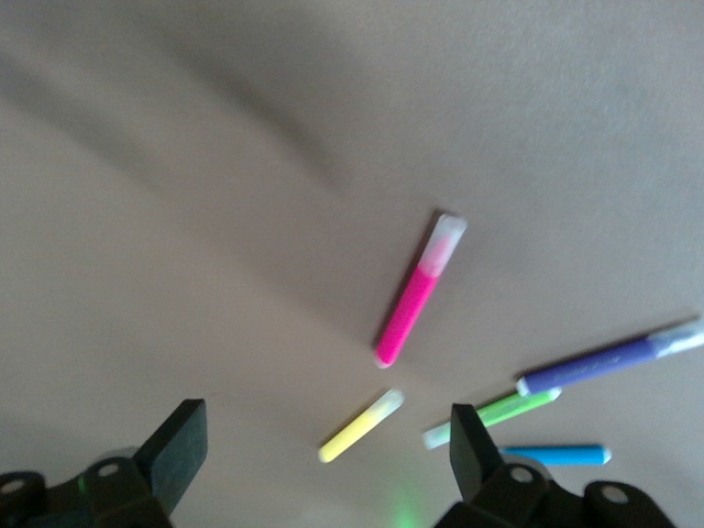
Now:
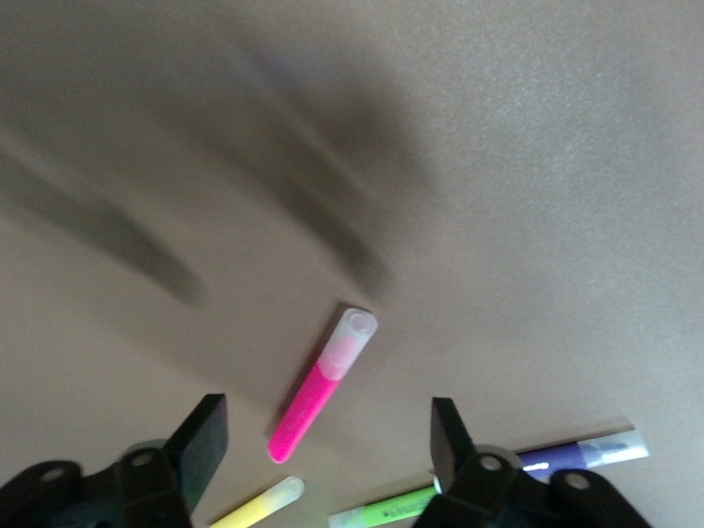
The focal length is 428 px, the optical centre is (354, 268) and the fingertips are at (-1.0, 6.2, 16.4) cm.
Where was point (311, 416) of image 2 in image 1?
[414, 315]
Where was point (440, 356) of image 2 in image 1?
[520, 254]
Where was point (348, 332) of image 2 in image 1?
[443, 233]
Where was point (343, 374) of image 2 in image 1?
[441, 271]
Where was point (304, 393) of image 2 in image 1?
[408, 293]
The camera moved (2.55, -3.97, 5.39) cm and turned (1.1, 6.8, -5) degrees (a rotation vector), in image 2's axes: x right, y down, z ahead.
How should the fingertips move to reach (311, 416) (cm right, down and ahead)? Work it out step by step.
Same point in image 1: (414, 315)
Lens distortion: small
With the camera's turn undone = (414, 315) rotated by (-1.1, -6.8, 5) degrees = (358, 326)
Shift in y = 326 - 416 = -90 px
Pixels from centre = 326 - 268 = 58 px
Depth = (focal length * move down - pixels from centre * move ahead) / shift = (428 * (-3.97) - 58 * 5.39) / (-90) = (-1699.16 - 312.62) / (-90) = -2011.78 / (-90) = 22.4 cm
Right of the camera = (x - centre x) * depth / focal length = (311 - 354) * 22.4 / 428 = -2.3 cm
Down from the camera = (y - centre y) * depth / focal length = (416 - 268) * 22.4 / 428 = 7.7 cm
From the fingertips = (right, down, depth) - fingertips = (-2.3, 7.7, 22.4) - (-1.0, 6.2, 16.4) = (-1.3, 1.5, 6.0) cm
Would the fingertips close on that exact spot? no
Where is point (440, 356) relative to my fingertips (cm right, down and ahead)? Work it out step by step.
Same point in image 1: (520, 254)
Lens distortion: small
With the camera's turn undone = (520, 254) rotated by (-1.1, -6.8, 5) degrees = (464, 274)
Shift in y = 274 - 356 = -82 px
Pixels from centre = 274 - 268 = 6 px
Depth = (focal length * move down - pixels from centre * move ahead) / shift = (428 * (-3.97) - 6 * 5.39) / (-82) = (-1699.16 - 32.34) / (-82) = -1731.5 / (-82) = 21.1 cm
Right of the camera = (x - centre x) * depth / focal length = (440 - 354) * 21.1 / 428 = 4.2 cm
Down from the camera = (y - centre y) * depth / focal length = (356 - 268) * 21.1 / 428 = 4.3 cm
From the fingertips = (right, down, depth) - fingertips = (4.2, 4.3, 21.1) - (-1.0, 6.2, 16.4) = (5.2, -1.9, 4.7) cm
Would the fingertips close on that exact spot? no
